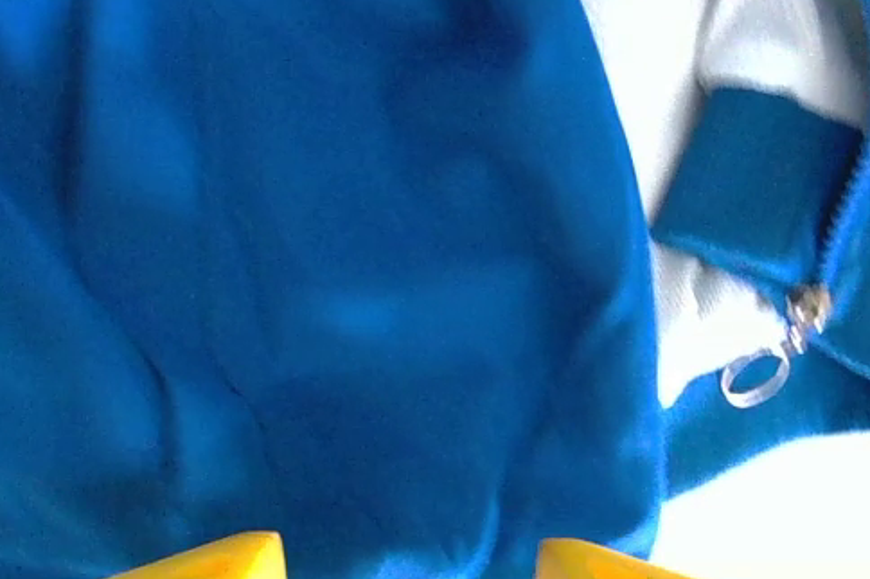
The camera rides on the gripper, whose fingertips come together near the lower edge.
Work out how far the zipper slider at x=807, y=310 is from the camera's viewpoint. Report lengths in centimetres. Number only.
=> 19.7
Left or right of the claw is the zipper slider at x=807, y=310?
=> right
